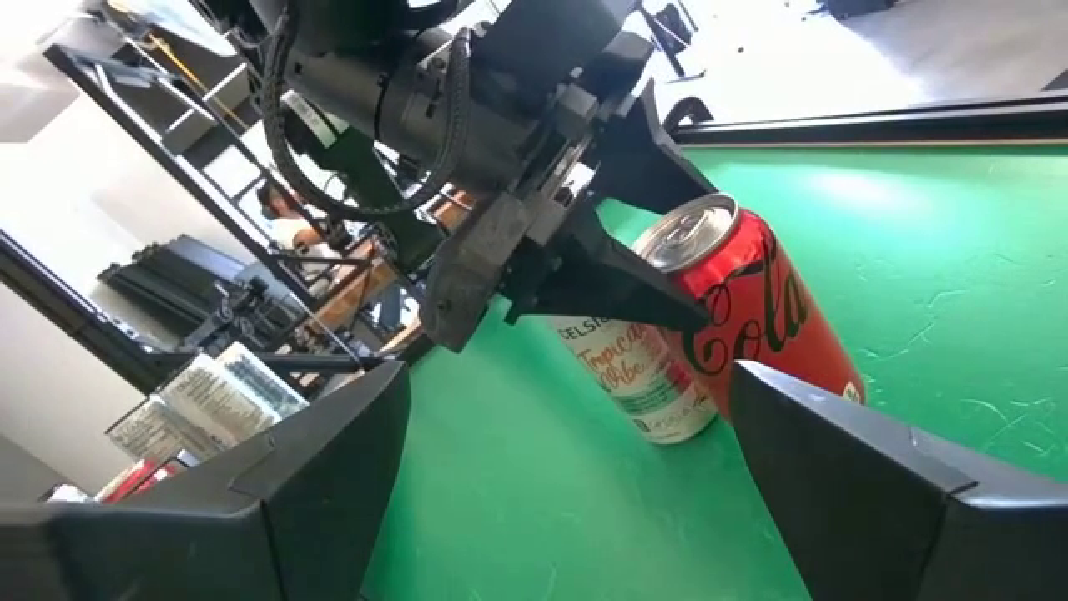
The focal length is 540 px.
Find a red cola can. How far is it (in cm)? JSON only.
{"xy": [710, 242], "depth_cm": 22.0}
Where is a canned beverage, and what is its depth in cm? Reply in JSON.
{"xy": [621, 351], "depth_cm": 29.6}
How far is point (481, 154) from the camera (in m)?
0.216
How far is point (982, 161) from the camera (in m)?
0.345
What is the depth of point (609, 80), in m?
0.254
